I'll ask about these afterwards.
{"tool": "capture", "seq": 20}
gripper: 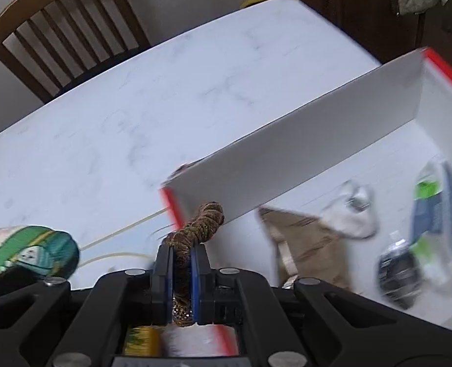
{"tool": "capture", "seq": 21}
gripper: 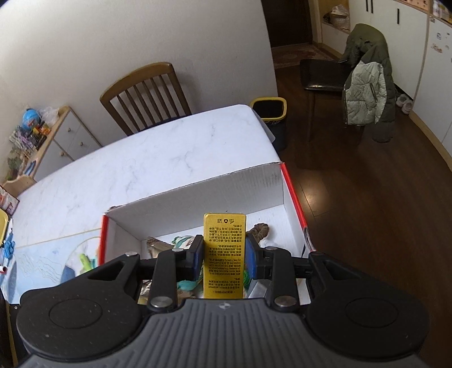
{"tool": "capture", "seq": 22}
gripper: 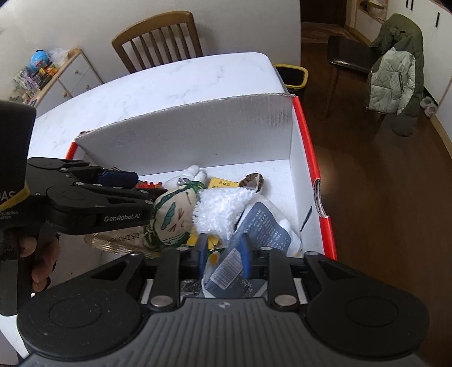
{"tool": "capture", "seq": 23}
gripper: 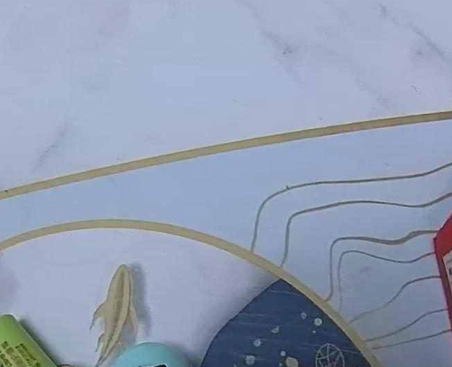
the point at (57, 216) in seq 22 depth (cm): 10
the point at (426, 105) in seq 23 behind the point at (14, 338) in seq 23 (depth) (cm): 3
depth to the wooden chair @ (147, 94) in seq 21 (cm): 102
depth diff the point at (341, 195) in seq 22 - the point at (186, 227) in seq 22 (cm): 78
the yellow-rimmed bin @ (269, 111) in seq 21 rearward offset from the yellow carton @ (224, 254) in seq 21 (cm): 112
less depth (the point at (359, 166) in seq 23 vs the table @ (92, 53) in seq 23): point at (359, 166) in seq 23
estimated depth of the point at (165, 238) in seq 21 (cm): 37
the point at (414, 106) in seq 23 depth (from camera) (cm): 20
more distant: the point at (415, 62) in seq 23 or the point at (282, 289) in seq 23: point at (415, 62) in seq 23
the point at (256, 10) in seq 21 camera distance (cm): 81
